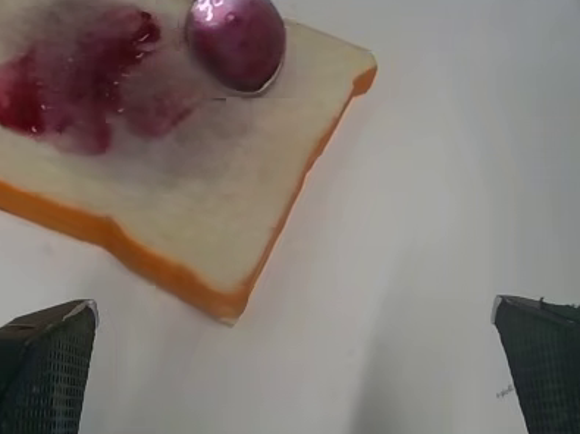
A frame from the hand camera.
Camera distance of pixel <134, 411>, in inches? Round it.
5 in

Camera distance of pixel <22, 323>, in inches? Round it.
3 in

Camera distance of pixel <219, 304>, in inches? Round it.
5 in

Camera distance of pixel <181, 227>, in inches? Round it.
6 in

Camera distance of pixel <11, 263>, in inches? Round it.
6 in

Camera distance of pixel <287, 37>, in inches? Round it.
8 in

